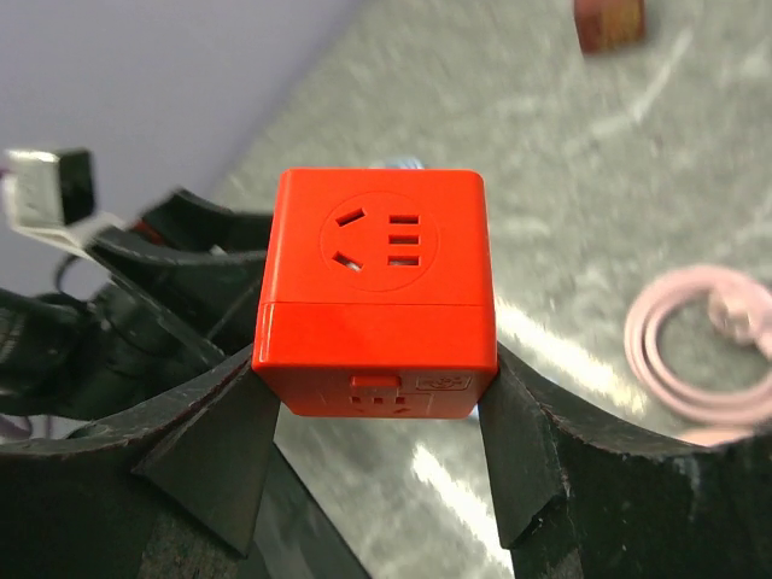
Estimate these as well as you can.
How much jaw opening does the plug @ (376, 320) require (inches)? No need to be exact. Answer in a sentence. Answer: The plug @ (376, 320) has a width of 2 inches.
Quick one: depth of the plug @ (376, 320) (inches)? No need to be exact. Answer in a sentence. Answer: From the look of it, the plug @ (376, 320) is 4 inches from the camera.
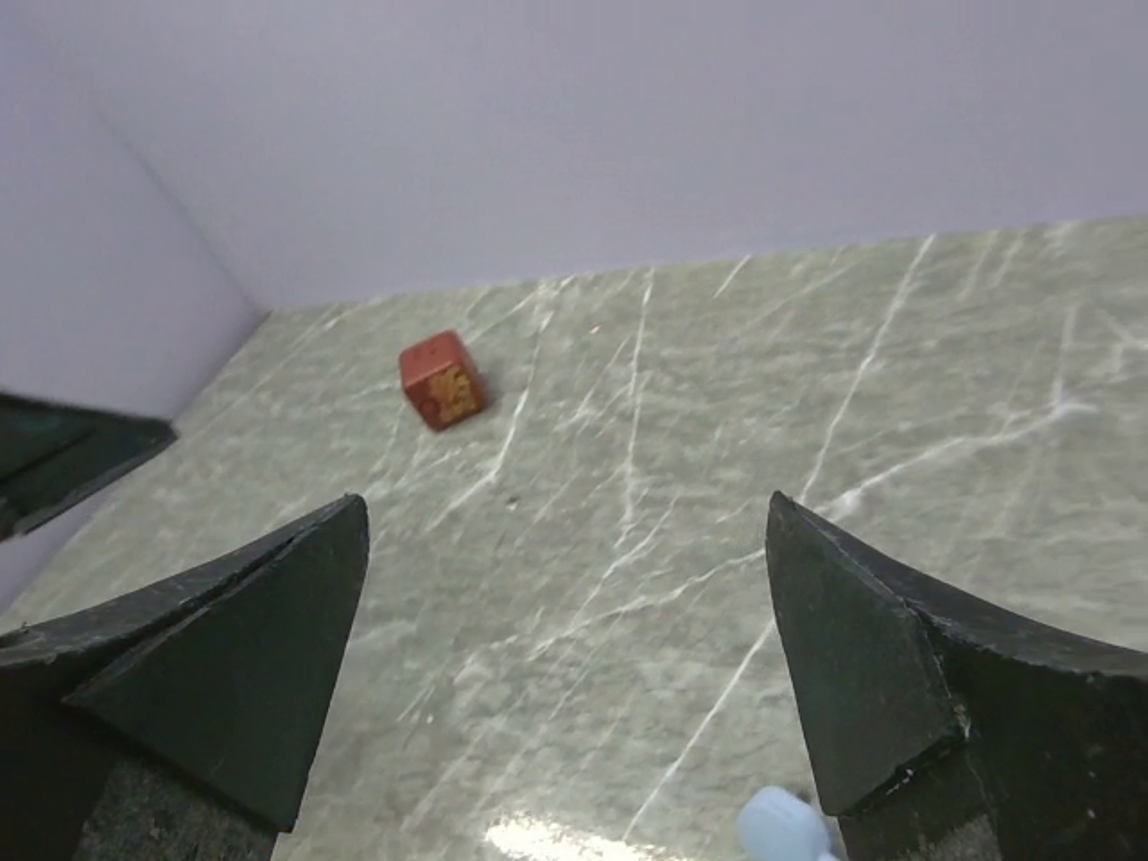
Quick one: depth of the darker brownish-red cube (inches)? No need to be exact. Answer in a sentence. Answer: From the look of it, the darker brownish-red cube is 23 inches from the camera.
